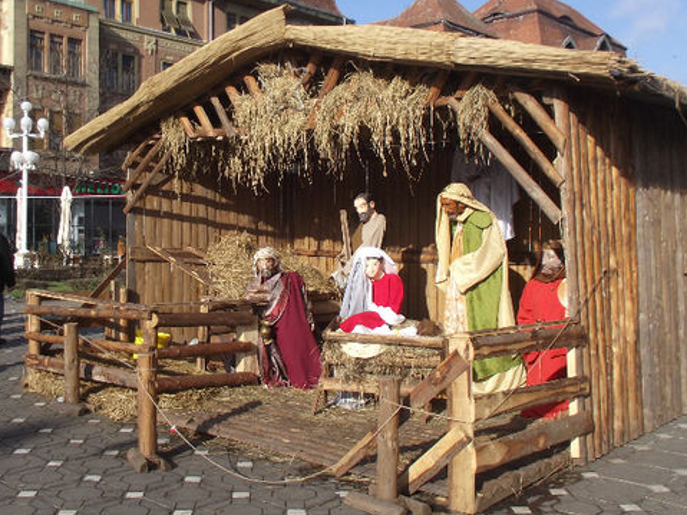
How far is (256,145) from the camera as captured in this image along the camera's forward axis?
8.05 metres

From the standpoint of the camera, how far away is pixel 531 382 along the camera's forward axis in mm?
7097

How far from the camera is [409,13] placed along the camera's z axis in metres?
35.9

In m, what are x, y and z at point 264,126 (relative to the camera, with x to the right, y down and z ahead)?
(-0.77, -1.28, 7.78)

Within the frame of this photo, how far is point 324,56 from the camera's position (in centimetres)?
756

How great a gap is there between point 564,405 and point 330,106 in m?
3.29

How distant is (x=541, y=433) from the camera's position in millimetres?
5342

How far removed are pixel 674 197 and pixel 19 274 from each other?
1755cm

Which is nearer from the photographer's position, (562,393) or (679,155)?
(562,393)

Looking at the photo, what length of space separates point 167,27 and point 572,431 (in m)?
34.3

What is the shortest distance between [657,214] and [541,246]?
172 cm

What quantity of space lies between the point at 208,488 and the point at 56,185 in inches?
1058

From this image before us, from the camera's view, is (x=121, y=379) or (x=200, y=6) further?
(x=200, y=6)

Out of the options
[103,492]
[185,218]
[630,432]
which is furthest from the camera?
[185,218]

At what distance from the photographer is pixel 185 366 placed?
30.8 feet

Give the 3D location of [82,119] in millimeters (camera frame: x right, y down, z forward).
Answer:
(-10894, -5746, 32855)

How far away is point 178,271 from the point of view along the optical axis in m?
10.3

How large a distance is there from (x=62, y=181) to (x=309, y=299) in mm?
23319

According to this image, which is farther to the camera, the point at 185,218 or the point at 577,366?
the point at 185,218

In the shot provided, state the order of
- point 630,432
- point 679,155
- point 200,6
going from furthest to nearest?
point 200,6, point 679,155, point 630,432

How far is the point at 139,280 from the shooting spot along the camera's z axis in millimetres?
9812

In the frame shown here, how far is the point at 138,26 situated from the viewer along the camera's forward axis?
3524 cm

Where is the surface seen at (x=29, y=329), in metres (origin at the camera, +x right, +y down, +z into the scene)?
(-3.41, 0.78, 8.57)
